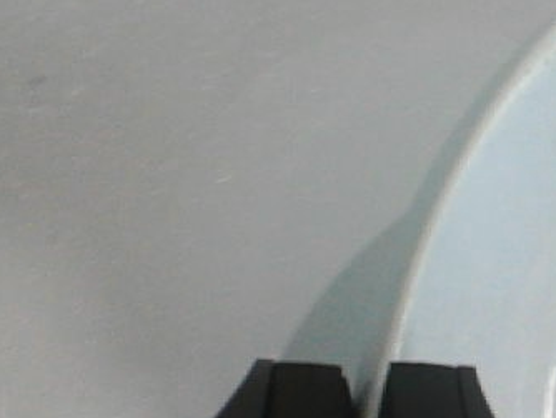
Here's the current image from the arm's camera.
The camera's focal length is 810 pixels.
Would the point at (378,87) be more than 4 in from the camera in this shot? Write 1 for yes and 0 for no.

1

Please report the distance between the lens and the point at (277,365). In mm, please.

111 mm.

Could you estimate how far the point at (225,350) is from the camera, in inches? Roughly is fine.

7 in.

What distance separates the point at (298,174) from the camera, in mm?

192 mm.

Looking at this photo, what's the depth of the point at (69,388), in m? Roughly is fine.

0.18 m.

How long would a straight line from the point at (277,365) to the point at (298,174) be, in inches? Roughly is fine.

3 in.

